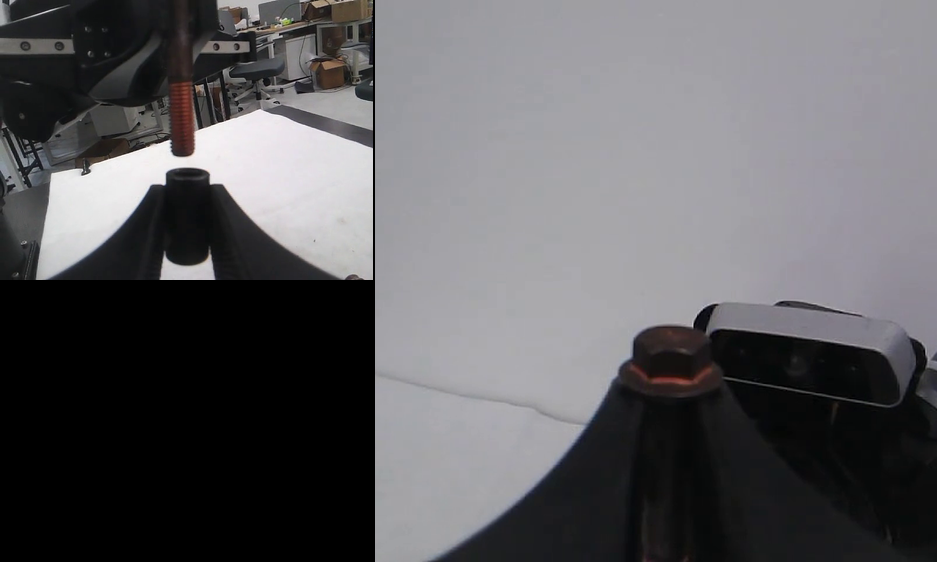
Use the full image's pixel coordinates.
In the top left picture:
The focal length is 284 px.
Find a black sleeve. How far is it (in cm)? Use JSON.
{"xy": [187, 195], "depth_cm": 10.5}
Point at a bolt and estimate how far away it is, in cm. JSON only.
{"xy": [182, 111], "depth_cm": 10.3}
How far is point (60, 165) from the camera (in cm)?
278.4
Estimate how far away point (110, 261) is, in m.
0.066
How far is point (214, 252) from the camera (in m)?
0.103
